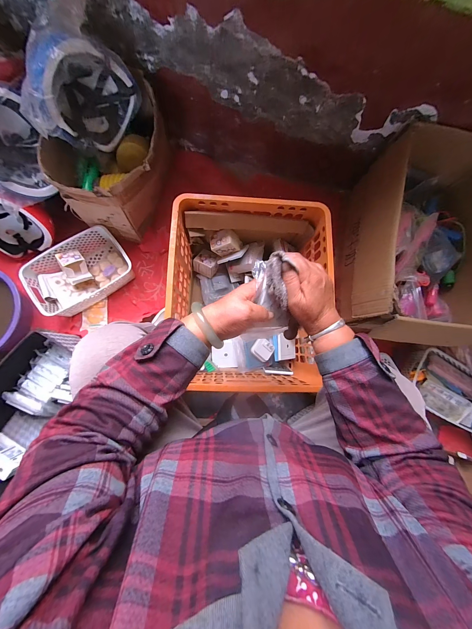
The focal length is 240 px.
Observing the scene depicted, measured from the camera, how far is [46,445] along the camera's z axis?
0.228 meters

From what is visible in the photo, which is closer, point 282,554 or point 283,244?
point 282,554

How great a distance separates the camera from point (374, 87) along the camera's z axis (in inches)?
23.53

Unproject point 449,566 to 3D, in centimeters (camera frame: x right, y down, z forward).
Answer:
(15.9, 18.8, 17.6)

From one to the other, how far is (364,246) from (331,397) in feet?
1.757

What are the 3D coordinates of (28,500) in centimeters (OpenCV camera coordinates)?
(-16.9, 15.1, 19.2)

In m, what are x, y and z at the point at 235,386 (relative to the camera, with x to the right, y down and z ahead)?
(-0.001, 0.161, 0.525)

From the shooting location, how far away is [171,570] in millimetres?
160

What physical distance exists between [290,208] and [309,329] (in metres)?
0.413

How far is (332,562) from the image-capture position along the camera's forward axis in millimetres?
148

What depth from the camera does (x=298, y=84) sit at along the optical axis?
0.622 meters

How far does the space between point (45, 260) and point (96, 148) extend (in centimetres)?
38.1

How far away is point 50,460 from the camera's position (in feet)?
0.724

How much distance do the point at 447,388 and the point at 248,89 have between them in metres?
1.091

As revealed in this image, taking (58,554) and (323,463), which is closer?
(58,554)

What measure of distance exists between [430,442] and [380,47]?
0.788 m

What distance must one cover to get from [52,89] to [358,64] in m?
0.693

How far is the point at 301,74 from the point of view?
1.963ft

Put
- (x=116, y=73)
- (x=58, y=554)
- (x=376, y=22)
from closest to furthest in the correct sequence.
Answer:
1. (x=58, y=554)
2. (x=376, y=22)
3. (x=116, y=73)

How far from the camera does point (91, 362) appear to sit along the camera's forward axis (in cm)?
32.3

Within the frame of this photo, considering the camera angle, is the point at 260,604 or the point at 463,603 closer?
the point at 260,604

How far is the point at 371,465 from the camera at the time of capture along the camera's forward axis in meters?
0.296

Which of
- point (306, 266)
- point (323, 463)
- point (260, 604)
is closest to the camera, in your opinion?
point (260, 604)
